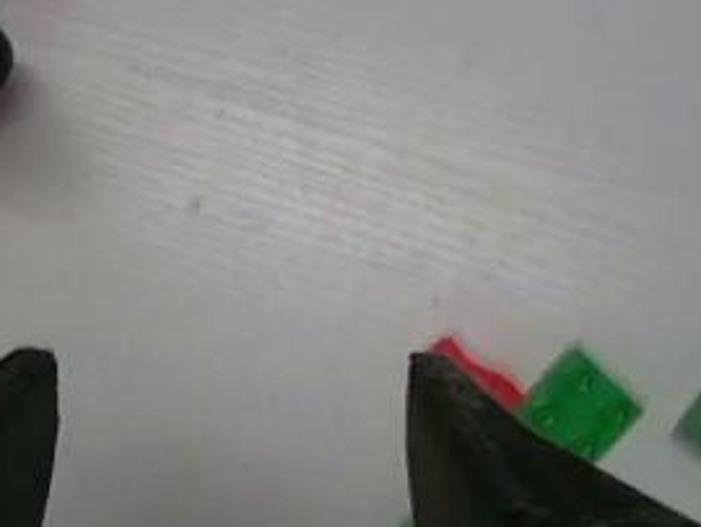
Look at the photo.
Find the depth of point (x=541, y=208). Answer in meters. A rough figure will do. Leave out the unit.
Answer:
0.36
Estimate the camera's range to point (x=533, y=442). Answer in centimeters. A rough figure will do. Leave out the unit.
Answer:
11
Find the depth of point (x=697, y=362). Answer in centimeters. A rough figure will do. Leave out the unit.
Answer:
36
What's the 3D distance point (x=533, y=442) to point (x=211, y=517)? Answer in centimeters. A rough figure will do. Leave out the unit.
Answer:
26
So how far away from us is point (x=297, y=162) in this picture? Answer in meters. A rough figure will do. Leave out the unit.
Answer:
0.36
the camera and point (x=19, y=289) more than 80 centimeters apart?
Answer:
Nope
